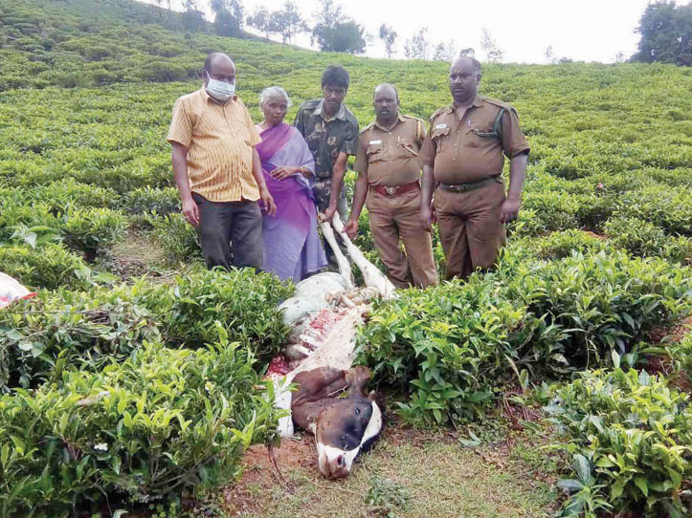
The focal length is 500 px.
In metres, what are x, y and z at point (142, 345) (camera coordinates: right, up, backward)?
(-1.06, -0.45, -2.66)

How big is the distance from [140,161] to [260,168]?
15.7 ft

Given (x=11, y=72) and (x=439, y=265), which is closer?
(x=439, y=265)

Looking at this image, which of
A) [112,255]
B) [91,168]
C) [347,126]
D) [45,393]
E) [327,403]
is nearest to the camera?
[45,393]

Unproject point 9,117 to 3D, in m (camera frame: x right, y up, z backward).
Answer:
(-8.35, 3.52, -12.69)

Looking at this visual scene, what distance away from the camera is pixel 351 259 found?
501 cm

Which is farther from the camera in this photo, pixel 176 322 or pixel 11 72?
pixel 11 72

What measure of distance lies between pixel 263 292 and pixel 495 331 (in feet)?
5.04

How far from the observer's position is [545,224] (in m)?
6.32

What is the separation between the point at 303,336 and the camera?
3.29m

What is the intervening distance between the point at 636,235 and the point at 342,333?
146 inches

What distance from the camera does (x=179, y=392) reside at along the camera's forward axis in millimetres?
2088

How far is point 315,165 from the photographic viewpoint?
4890 millimetres

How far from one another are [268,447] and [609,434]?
1444mm

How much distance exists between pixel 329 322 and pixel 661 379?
1945 mm

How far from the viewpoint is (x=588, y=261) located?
3.22 metres

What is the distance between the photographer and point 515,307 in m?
2.93

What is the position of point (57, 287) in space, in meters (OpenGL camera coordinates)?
(-2.28, -0.22, -4.04)

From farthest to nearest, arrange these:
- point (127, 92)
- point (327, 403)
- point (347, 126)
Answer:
point (127, 92)
point (347, 126)
point (327, 403)

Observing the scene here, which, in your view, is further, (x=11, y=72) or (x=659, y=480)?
(x=11, y=72)

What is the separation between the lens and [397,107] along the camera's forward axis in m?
4.32

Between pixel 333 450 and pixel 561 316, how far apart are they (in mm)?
1516

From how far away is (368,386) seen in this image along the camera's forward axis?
112 inches
